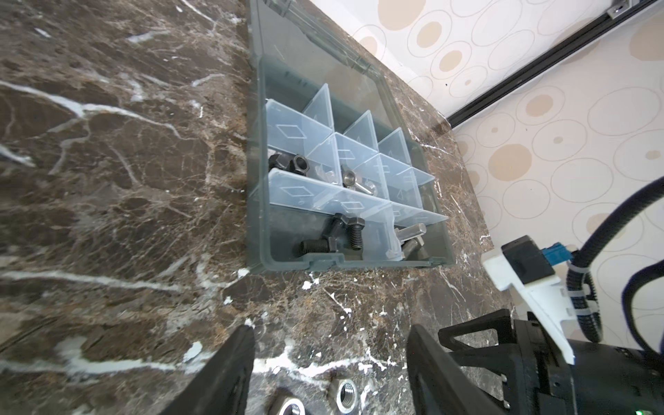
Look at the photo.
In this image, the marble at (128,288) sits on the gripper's left.
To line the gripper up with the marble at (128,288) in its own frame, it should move 126 millimetres left and 22 millimetres down.
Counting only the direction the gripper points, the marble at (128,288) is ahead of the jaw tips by 50 millimetres.
